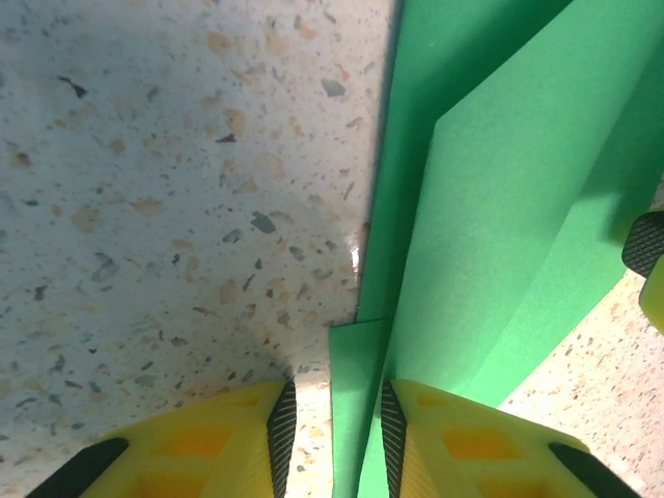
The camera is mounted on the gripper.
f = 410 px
How much distance separates the camera from pixel (87, 298) in inches? Number only.
Answer:
2.6
Please determine whether pixel (471, 244) is closer to the camera than pixel (449, 447).
Answer:
No
Pixel (627, 157) vs pixel (405, 142): is the first one farther from the camera?
Answer:
Yes
Could you estimate how far pixel (136, 312) is from the camera in inches? Number only.
Answer:
2.8
